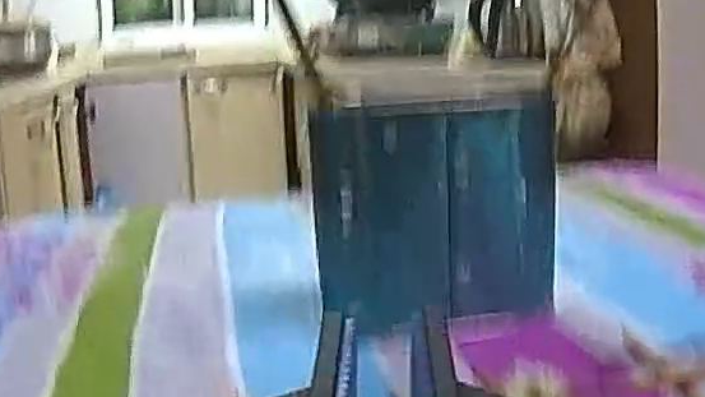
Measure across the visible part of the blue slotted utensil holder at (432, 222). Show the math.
True size ≈ 14.5 cm
Opposite edges: (313, 198), (556, 187)
Apparent size = √((556 - 313)² + (198 - 187)²) = 243 px
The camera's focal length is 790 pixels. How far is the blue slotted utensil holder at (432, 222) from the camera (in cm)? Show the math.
Distance = focal length · true size / apparent size = 790 · 14.5 / 243 = 47.1 cm
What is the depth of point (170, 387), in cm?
39.2
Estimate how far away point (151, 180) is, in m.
3.040
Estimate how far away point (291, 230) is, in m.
0.706
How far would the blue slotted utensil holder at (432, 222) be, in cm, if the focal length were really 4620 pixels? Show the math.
Distance = focal length · true size / apparent size = 4620 · 14.5 / 243 = 275.7 cm
